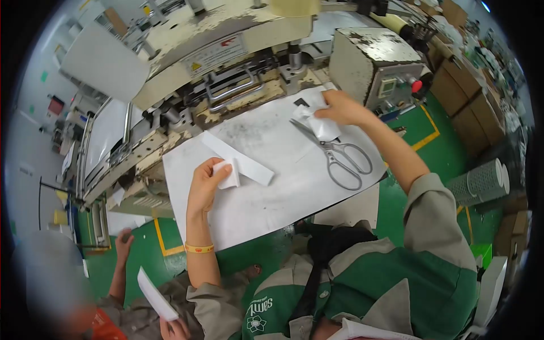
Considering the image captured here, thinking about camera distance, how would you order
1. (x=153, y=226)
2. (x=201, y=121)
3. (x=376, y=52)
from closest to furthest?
1. (x=376, y=52)
2. (x=201, y=121)
3. (x=153, y=226)

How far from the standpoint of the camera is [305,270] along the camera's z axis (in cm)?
28.9

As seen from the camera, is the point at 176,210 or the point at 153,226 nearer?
the point at 176,210

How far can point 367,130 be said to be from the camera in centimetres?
27.7

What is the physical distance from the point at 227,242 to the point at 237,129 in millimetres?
268

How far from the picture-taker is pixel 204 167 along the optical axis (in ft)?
1.03

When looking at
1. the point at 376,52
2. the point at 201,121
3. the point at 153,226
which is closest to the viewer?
the point at 376,52

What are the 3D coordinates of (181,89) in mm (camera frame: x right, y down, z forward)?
(-202, -182, 318)

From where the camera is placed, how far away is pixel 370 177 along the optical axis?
1.136 ft

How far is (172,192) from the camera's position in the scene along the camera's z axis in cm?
39.8

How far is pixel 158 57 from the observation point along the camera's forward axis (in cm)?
26.2

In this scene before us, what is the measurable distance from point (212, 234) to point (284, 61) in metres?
0.51

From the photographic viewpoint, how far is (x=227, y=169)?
319 mm

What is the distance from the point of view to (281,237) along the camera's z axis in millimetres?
1247

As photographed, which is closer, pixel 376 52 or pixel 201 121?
pixel 376 52

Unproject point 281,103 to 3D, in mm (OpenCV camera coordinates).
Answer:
(21, -174, 427)

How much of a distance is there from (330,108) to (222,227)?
339 millimetres

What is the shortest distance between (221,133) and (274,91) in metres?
0.18

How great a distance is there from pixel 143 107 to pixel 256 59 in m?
0.29

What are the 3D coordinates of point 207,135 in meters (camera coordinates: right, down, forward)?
(-0.130, -0.072, 0.325)

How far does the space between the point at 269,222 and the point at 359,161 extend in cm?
23.8

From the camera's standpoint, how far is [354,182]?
348 mm

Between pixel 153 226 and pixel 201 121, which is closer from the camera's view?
pixel 201 121
